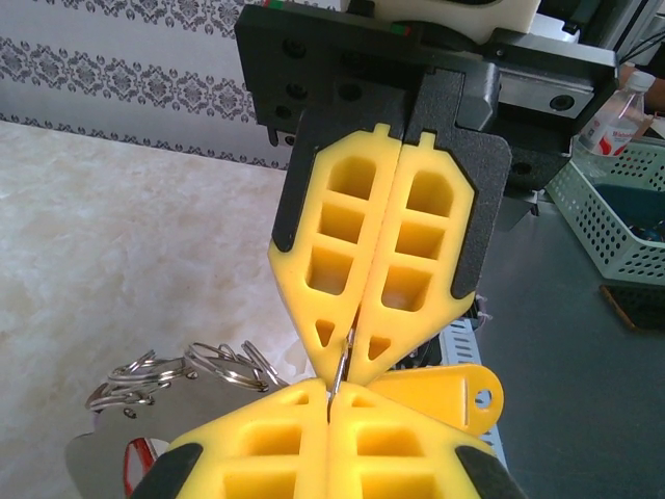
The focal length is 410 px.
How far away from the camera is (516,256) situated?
1.999ft

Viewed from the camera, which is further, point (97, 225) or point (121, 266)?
point (97, 225)

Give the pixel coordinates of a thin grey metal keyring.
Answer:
[340, 372]

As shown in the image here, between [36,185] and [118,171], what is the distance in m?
0.11

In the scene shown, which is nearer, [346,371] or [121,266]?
[346,371]

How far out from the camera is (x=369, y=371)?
0.317 feet

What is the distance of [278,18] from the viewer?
107 millimetres

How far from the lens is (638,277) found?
1.919 ft

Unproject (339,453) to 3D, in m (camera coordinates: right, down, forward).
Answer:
(0.002, 0.031, 0.063)

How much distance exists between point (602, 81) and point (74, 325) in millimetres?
459

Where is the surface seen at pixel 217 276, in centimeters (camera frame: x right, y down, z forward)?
(-12.9, 2.7, 48.9)

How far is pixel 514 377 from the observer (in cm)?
44.6

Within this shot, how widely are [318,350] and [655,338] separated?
61.1 cm

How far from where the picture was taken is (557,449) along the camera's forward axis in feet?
1.28

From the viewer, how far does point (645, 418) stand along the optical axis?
43.1cm

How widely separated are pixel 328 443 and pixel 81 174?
2.134ft

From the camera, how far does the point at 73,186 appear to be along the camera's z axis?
1.859 ft

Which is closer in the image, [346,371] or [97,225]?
[346,371]
